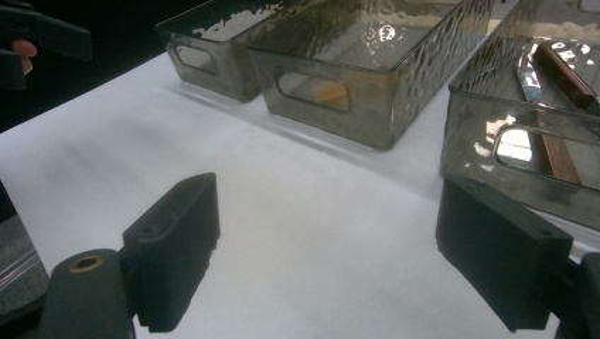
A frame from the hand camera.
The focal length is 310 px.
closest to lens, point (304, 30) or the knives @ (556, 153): the knives @ (556, 153)
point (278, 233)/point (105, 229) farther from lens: point (105, 229)
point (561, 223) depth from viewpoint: 19 cm
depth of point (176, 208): 7 cm
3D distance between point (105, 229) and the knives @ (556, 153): 36 cm
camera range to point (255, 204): 25 cm
